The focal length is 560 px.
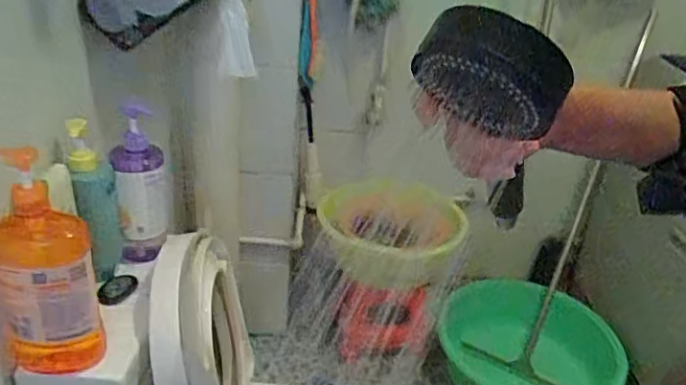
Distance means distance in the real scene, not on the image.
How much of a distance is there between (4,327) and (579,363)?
168.0 centimetres

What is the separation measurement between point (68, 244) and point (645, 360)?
1780mm

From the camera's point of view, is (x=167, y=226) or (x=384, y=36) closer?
(x=167, y=226)

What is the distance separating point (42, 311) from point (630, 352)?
1.773 m

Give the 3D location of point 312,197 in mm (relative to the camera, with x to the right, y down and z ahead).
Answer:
(-116, 20, 2160)

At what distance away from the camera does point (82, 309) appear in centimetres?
66.8

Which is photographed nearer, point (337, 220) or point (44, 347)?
point (44, 347)

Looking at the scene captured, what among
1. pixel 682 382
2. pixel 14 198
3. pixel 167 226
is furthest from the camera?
pixel 682 382

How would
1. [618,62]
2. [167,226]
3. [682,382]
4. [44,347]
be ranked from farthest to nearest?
[618,62]
[682,382]
[167,226]
[44,347]

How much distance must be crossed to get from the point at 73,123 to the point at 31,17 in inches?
6.24

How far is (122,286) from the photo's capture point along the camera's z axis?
0.840 meters

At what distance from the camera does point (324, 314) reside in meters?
1.943

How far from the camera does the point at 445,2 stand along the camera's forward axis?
2.439m

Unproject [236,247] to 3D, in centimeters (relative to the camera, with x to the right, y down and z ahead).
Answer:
(-32.4, 16.7, 170.1)

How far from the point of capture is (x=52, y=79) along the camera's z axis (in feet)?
3.150

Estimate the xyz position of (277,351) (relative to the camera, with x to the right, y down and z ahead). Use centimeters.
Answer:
(-22.2, 53.7, 189.9)

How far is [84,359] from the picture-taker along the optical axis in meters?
0.691

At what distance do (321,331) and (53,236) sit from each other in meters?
1.424

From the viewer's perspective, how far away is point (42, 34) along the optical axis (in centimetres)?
83.4

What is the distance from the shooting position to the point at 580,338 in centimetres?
185.6

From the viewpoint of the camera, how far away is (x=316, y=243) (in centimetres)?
181.6

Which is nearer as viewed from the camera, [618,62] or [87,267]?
[87,267]

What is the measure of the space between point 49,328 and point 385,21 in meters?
1.586
